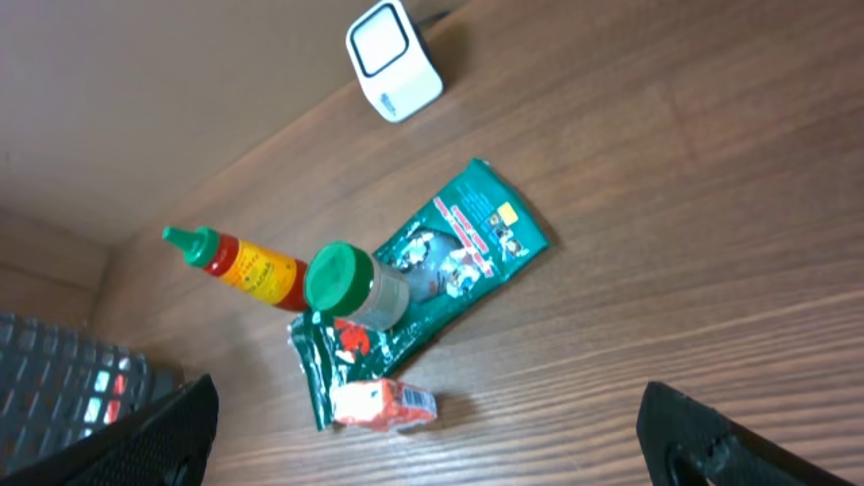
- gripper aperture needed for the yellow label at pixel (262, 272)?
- Around 6.5 centimeters, I'd say.
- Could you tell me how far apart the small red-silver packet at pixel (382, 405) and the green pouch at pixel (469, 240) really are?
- Somewhere around 16.5 centimeters.
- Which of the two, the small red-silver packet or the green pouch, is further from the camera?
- My answer is the green pouch.
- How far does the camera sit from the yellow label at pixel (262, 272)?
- Looks like 45.9 centimeters.
